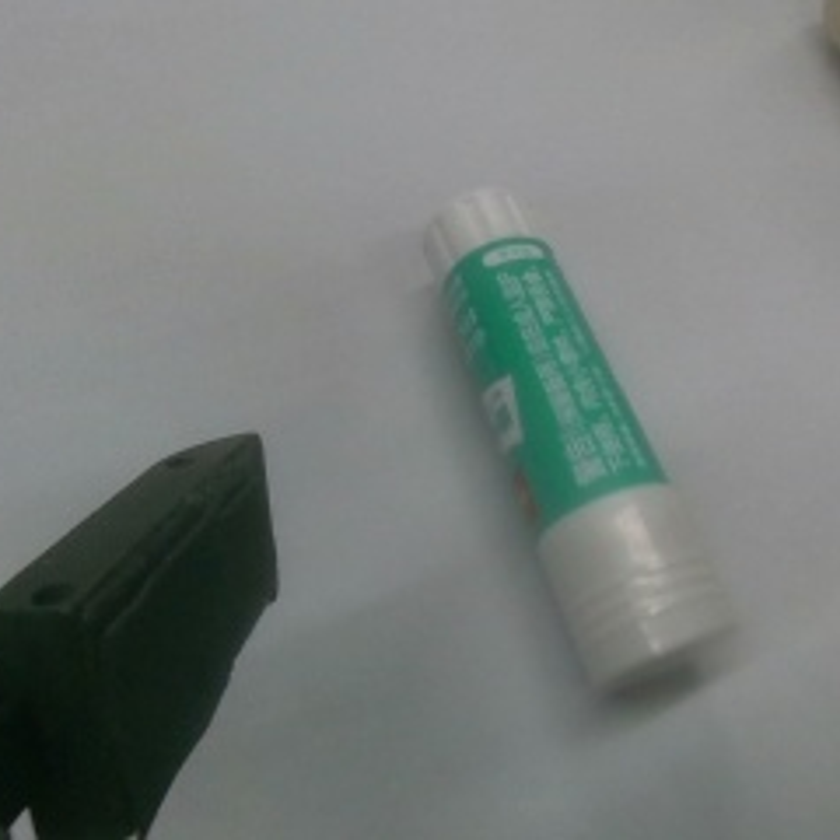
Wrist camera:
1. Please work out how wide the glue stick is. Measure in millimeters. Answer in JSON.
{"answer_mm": 23}
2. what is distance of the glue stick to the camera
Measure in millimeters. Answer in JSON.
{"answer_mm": 129}
